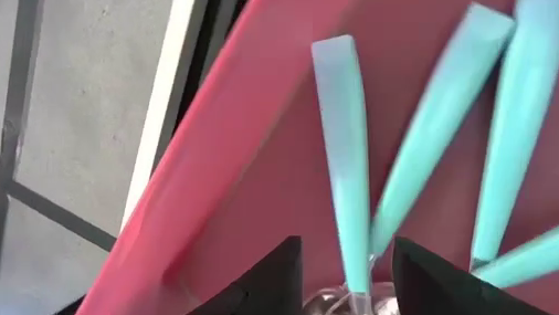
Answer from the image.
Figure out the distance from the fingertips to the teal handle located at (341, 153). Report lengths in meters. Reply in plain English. The teal handle located at (341, 153) sits 0.058m from the gripper's fingertips.
